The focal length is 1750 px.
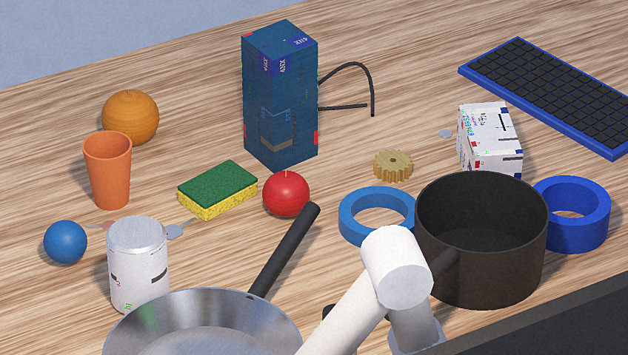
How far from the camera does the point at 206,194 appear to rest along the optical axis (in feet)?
7.685

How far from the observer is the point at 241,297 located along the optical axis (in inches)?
84.90

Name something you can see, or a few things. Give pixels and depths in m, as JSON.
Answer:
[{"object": "gear", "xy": [392, 166], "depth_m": 2.406}, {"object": "sponge", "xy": [218, 190], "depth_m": 2.349}]

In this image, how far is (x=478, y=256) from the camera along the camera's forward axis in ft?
7.028

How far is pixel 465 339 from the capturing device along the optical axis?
67.01 inches

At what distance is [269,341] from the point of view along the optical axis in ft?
7.012

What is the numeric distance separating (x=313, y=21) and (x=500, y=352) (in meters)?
1.116

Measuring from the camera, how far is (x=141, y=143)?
8.074 ft

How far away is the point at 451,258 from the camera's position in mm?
2131

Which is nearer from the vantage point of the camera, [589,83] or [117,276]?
[117,276]

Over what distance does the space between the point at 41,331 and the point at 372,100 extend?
65.2 cm

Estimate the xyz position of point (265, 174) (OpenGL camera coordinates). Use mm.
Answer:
(-67, 5, -2424)

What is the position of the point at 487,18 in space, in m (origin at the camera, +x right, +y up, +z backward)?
(0.272, 0.249, -2.747)

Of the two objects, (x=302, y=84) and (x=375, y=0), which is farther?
(x=375, y=0)

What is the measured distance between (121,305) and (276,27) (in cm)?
45.2

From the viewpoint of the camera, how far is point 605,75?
2620 millimetres

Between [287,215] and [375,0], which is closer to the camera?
[287,215]

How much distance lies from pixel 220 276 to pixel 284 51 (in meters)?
0.316
